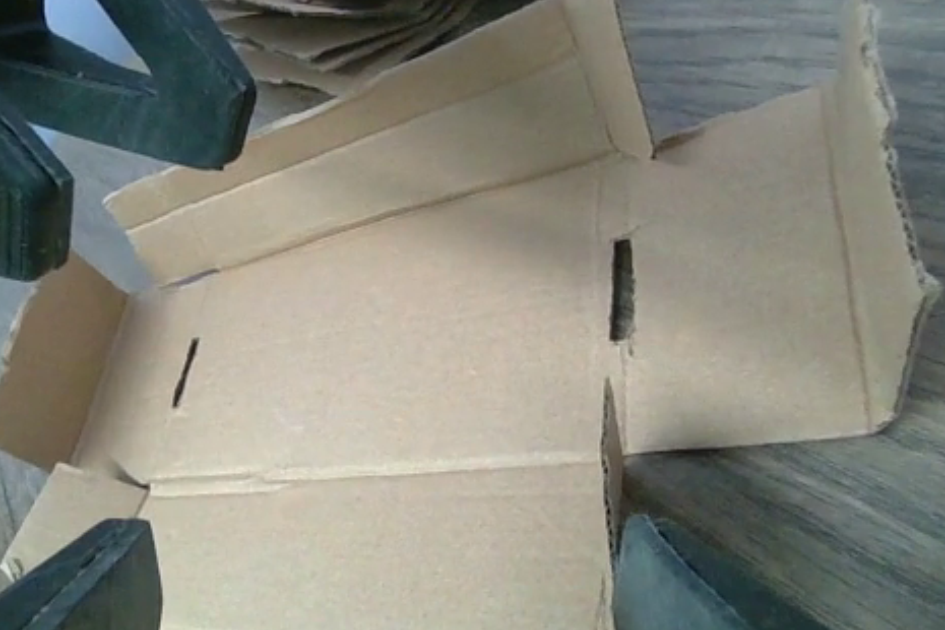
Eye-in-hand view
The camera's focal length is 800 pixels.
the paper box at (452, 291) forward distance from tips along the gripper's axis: 153 mm.
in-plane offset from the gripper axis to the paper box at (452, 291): Right by 21 mm; down by 37 mm.
